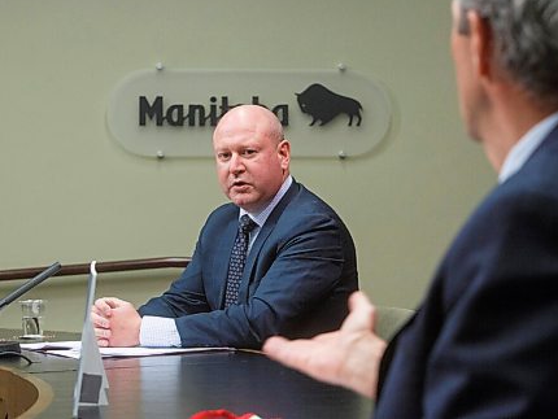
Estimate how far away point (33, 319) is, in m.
3.457
